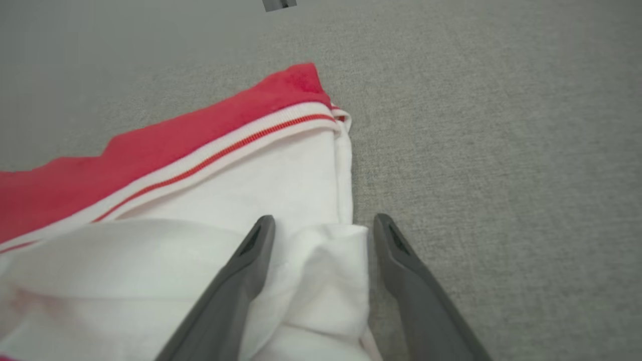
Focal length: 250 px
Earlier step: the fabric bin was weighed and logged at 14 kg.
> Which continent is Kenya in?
Kenya is in Africa.
> Is the camera closer to point [153, 117] than to point [388, 331]? Format: JSON
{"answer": false}
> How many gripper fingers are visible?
Two.
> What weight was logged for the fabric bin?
14 kg.
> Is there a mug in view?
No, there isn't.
> How far does the garment at [225, 190] lie from the point of view of this shot, in centimetres? Format: JSON
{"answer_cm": 11.8}
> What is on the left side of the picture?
It is a piece of red and white fabric.
